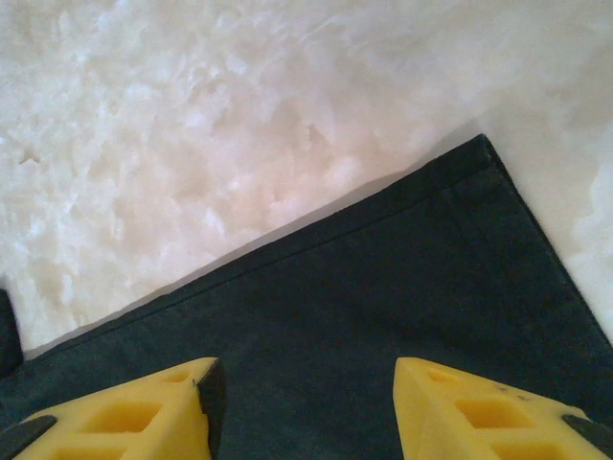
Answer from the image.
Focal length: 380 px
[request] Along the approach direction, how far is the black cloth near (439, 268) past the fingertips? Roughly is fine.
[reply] 7 cm
